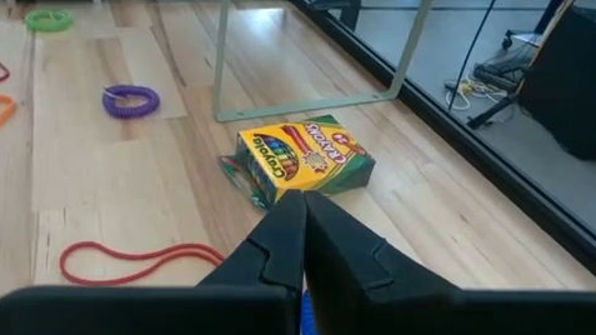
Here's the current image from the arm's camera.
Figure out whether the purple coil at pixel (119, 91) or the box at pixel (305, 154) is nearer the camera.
The box
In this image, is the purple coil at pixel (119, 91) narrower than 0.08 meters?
Yes
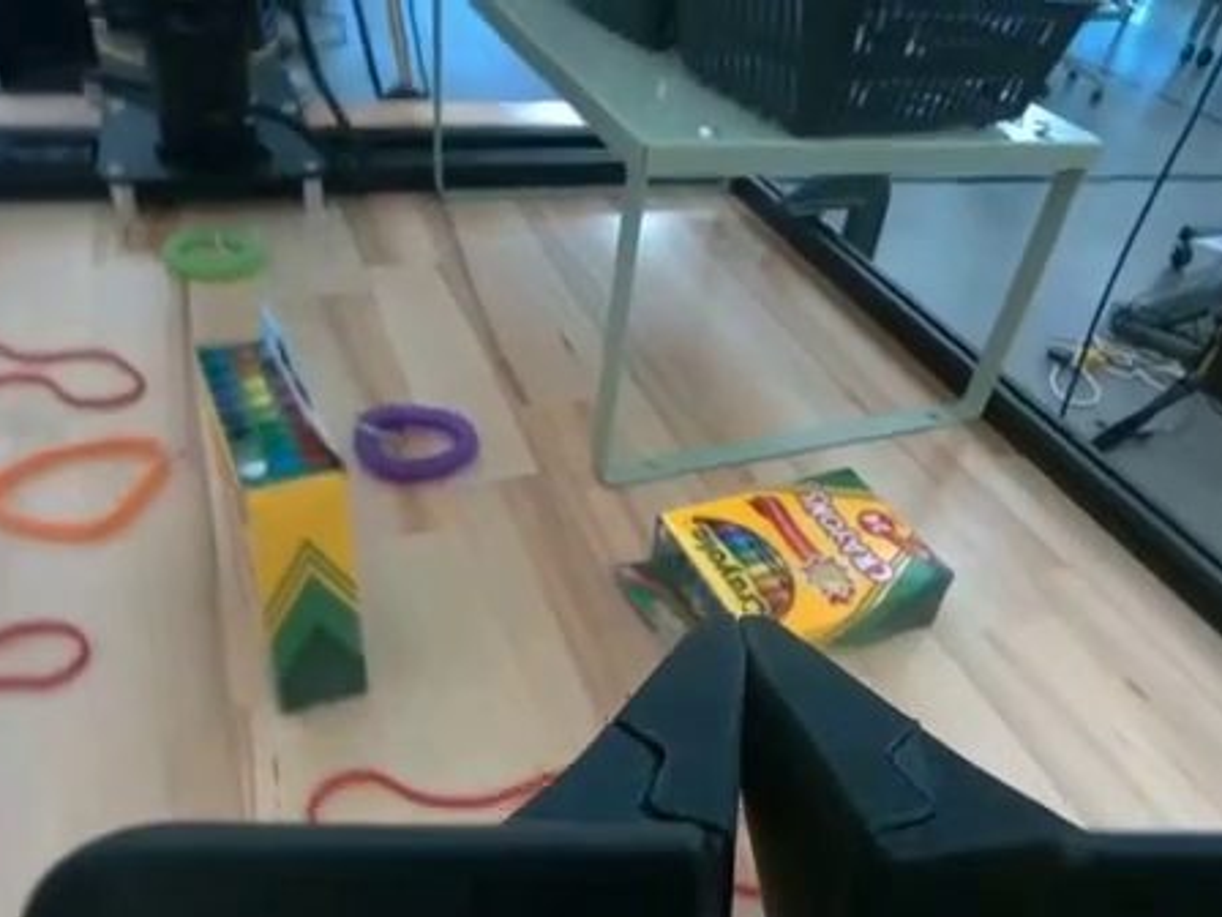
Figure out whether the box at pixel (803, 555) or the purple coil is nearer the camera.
The box
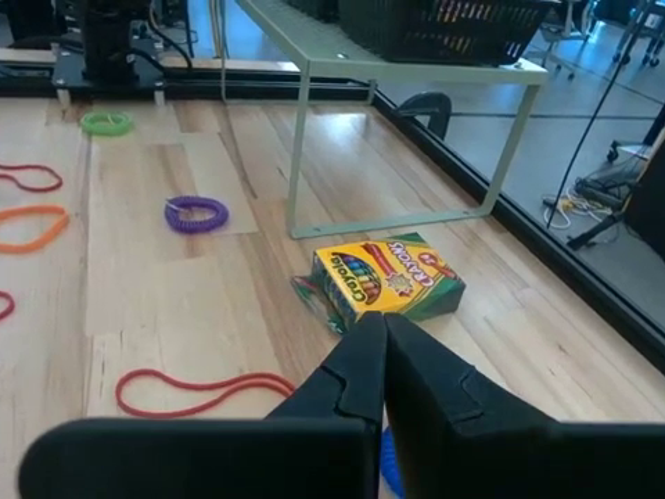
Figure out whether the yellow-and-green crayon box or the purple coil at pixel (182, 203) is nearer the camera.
The yellow-and-green crayon box
